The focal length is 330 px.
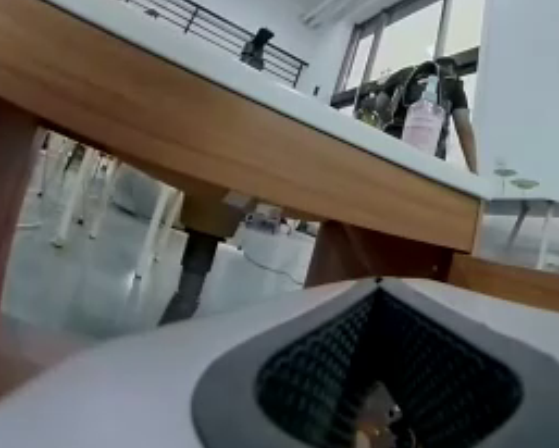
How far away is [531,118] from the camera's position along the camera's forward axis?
202.5 centimetres

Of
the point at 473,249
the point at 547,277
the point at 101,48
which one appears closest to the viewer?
the point at 101,48

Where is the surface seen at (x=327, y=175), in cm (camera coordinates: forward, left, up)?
(28.6, -4.1, 4.2)

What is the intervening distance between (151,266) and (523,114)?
2780 millimetres

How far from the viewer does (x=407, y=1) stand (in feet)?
14.24

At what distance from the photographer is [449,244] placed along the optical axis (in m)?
0.37

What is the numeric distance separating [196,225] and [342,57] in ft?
20.34

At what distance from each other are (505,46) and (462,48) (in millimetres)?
1021

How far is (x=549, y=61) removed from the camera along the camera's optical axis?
187.1 cm

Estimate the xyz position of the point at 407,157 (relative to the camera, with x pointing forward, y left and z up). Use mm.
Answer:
(315, -130, 64)

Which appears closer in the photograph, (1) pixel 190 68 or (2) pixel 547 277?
(1) pixel 190 68

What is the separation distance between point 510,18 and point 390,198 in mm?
3444

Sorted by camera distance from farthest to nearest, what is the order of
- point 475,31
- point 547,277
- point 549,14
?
point 475,31, point 549,14, point 547,277

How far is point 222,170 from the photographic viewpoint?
251 mm

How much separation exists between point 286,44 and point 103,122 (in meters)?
7.27

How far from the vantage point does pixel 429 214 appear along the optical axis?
0.34 metres

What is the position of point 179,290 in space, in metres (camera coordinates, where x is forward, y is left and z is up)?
(0.439, 0.125, -0.085)

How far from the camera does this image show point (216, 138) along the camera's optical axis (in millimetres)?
245

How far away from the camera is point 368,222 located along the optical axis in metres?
0.31

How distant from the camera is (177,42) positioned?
0.723 ft

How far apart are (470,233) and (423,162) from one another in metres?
0.13

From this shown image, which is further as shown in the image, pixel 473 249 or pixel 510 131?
pixel 510 131

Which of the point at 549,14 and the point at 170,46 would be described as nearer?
the point at 170,46
